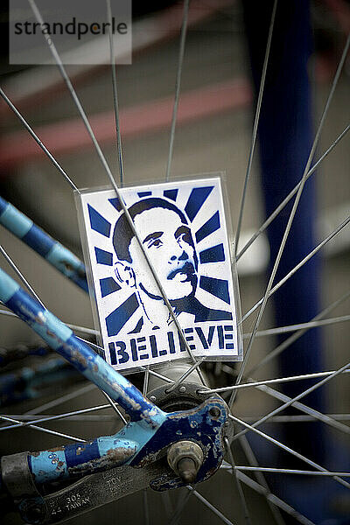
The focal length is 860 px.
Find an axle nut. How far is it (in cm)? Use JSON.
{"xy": [185, 459], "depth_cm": 39.1}
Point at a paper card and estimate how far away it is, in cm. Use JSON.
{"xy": [177, 267], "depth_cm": 42.4}
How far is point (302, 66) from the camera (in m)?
0.542
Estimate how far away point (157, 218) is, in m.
0.419
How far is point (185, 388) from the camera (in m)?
0.420
